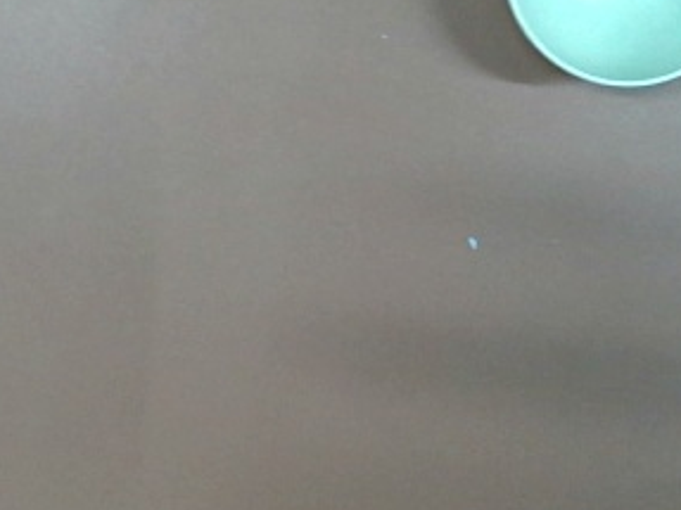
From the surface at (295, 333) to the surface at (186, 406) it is 8.3 cm.
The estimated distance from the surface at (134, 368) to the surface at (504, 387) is 22.8 cm.
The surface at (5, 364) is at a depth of 55.3 cm.
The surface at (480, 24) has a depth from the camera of 54.1 cm.
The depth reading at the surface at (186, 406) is 56.8 cm.
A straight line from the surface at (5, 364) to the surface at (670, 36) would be 43.1 cm long.
